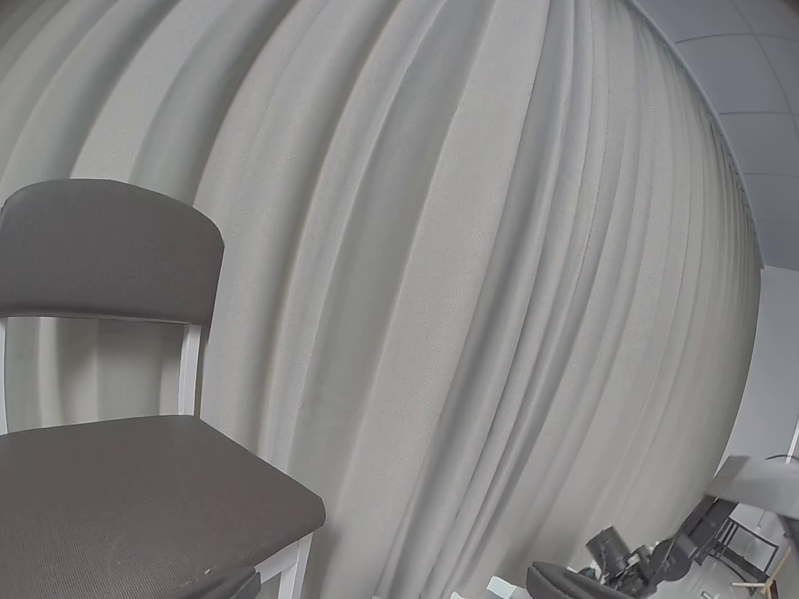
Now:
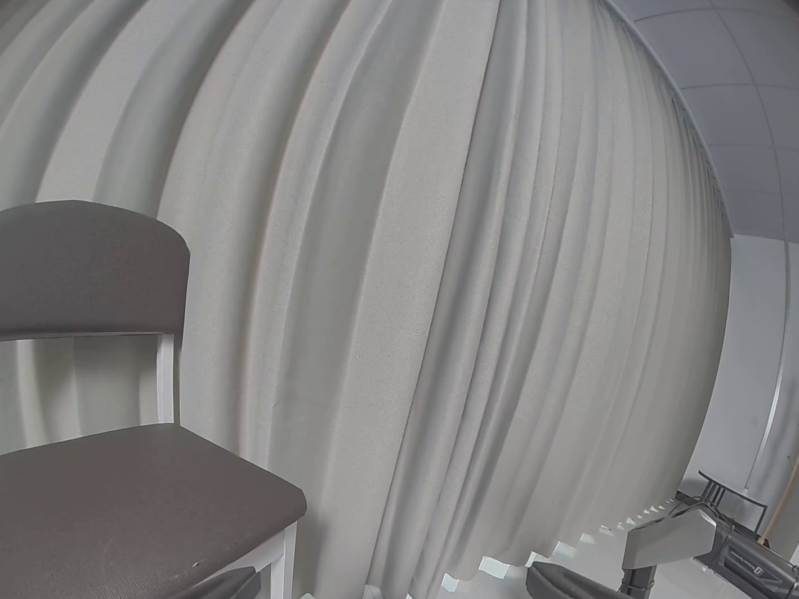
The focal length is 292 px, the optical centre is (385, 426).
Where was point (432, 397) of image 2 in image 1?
[459, 412]
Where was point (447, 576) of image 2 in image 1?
[454, 594]
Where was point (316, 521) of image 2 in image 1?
[330, 529]
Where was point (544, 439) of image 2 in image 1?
[566, 462]
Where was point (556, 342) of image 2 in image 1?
[587, 364]
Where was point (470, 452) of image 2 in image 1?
[493, 471]
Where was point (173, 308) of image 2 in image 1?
[202, 299]
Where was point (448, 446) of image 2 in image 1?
[472, 463]
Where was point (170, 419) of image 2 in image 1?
[190, 412]
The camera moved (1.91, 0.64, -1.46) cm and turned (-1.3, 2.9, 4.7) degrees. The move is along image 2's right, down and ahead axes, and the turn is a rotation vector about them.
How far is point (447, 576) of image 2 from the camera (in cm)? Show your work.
Same point in image 1: (454, 594)
Lens distortion: too large to triangulate
Depth by eye ≈ 88.5 cm
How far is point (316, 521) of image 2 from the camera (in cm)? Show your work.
Same point in image 1: (330, 529)
Lens distortion: small
With the camera's turn undone = (330, 529) rotated by (1.3, -2.9, -4.7) degrees = (323, 527)
Shift in x = 323 - 316 = 7 px, too small to triangulate
Depth by eye ≈ 61.6 cm
